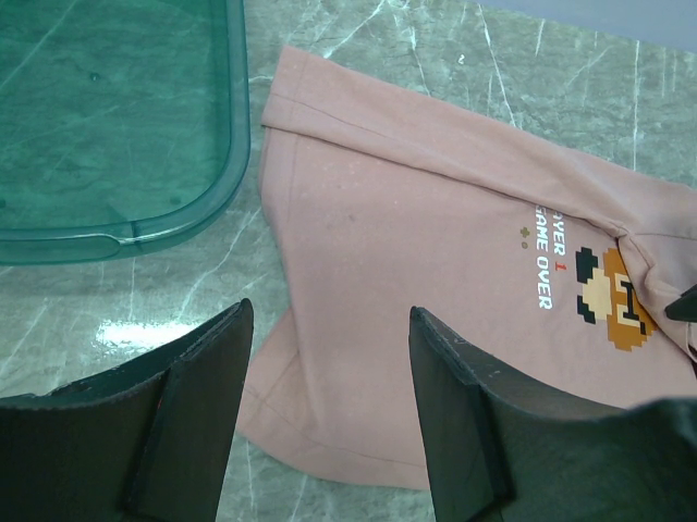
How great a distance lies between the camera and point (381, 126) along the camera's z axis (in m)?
0.43

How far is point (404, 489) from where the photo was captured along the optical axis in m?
0.34

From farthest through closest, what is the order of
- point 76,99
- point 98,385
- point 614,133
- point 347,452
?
1. point 614,133
2. point 76,99
3. point 347,452
4. point 98,385

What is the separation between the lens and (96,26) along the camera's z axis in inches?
15.16

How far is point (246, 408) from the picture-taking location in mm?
327

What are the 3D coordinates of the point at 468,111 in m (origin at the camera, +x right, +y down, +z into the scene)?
(0.133, -0.166, 0.463)

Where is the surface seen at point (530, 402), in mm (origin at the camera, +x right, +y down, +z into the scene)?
(29, 22, 67)

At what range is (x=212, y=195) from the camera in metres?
0.29

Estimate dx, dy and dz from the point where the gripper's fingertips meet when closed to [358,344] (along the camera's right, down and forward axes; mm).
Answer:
(16, 51, 215)

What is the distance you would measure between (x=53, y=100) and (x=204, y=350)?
37.1 centimetres

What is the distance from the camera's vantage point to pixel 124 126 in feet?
1.20

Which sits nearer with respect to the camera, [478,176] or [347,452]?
[347,452]

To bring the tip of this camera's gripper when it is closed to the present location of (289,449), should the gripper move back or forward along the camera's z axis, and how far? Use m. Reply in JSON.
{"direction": "forward", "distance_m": 0.179}

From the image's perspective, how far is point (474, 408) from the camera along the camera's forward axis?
0.07 m

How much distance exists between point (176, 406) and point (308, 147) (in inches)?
13.68

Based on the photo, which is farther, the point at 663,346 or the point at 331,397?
the point at 663,346

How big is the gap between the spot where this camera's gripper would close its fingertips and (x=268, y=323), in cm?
21.3

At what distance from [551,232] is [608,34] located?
32.6cm

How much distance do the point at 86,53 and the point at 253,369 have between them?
316 mm

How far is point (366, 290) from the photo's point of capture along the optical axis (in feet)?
1.24

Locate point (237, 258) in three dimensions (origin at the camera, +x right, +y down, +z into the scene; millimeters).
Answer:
(-92, -5, 360)

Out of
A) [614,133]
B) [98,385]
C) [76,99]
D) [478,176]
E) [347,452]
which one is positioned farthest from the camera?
[614,133]

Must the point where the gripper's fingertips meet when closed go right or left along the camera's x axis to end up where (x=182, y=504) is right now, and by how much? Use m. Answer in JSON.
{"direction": "left", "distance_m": 0.029}

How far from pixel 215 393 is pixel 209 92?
14.05 inches

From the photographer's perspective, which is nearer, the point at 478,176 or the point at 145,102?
the point at 145,102

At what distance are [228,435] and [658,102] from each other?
667 mm

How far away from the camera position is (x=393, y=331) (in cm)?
37.5
